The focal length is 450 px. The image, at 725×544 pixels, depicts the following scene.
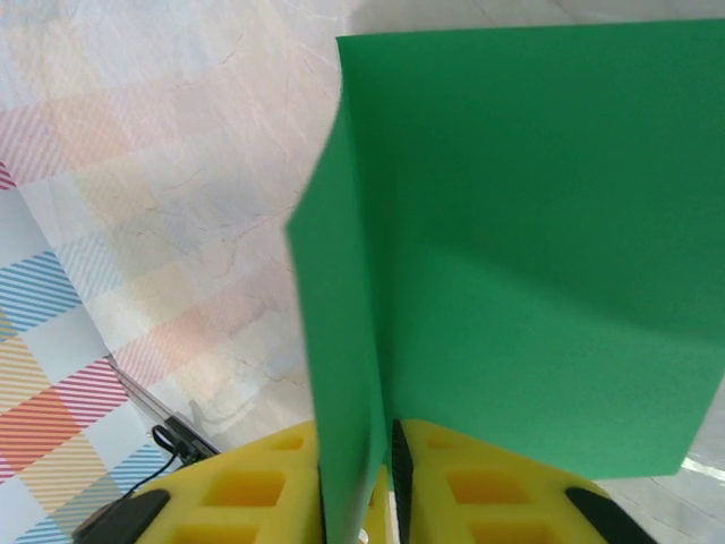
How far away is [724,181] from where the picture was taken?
7.5cm

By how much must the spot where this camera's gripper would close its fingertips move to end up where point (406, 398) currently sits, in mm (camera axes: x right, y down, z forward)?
(14, 4, 46)

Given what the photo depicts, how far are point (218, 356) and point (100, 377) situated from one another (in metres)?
0.474

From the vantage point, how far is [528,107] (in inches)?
3.47

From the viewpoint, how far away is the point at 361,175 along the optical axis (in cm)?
11.7

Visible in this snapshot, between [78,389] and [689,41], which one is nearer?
[689,41]

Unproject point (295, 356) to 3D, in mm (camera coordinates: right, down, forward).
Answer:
(-30, 40, 217)

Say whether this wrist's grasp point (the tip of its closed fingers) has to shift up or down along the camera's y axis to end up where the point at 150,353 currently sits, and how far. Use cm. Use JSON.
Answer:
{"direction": "down", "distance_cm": 4.4}

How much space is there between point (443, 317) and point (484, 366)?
0.057 ft

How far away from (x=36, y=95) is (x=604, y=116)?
0.363m

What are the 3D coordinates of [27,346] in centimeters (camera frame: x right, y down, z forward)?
(-44.0, 9.7, 58.8)

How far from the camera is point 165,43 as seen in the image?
0.167 metres

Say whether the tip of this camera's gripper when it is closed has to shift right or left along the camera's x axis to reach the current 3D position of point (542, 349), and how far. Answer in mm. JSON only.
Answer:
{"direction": "right", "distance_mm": 44}

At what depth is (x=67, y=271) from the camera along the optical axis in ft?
1.799

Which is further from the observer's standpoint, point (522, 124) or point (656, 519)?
point (656, 519)

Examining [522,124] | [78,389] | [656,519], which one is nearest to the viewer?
[522,124]

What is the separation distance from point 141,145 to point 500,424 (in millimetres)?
211

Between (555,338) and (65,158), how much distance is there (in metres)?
0.360

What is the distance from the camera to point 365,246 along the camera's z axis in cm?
12.4

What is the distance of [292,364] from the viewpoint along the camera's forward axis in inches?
8.80

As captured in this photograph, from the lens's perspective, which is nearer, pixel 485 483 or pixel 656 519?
pixel 485 483

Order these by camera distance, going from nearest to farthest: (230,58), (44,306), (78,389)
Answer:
(230,58) < (44,306) < (78,389)

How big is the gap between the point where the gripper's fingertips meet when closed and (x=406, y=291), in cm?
4.5

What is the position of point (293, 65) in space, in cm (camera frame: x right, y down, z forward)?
(-1.8, -6.0, 12.8)

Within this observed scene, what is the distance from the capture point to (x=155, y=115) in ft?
0.657

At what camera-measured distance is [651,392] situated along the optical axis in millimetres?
99

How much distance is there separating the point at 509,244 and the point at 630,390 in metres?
0.044
